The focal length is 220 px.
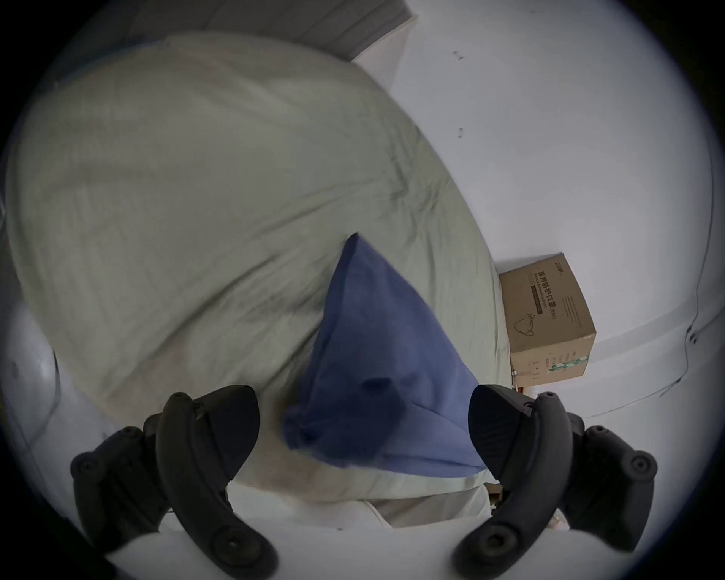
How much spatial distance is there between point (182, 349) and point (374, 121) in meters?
0.50

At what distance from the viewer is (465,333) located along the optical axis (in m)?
0.38

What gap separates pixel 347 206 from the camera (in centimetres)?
21.3

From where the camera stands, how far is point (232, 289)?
11.0 centimetres

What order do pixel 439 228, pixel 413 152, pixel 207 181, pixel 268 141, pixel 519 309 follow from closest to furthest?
pixel 207 181
pixel 268 141
pixel 439 228
pixel 413 152
pixel 519 309

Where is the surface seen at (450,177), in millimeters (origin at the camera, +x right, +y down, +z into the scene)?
(403, -521, 861)

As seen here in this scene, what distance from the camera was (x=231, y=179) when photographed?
0.406 feet

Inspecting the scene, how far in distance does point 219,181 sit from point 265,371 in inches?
5.07

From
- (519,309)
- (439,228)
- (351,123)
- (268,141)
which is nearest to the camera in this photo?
(268,141)

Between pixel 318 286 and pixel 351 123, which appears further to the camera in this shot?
pixel 351 123

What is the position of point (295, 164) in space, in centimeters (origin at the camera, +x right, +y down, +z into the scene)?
(-6.3, -11.8, 17.5)

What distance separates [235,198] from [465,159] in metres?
1.09

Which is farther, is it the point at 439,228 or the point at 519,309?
the point at 519,309

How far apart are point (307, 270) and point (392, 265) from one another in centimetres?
11.6

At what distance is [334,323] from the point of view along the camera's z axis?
5.98 inches

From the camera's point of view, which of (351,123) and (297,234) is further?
(351,123)

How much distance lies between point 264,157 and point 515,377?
1.44 metres

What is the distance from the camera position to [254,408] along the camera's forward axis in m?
0.08

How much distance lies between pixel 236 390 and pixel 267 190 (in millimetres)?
140

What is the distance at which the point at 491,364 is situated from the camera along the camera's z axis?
501mm

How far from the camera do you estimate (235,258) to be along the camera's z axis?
116 millimetres

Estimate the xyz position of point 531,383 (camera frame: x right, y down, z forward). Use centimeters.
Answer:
(109.3, 60.4, 103.5)

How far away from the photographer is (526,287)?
3.479 feet
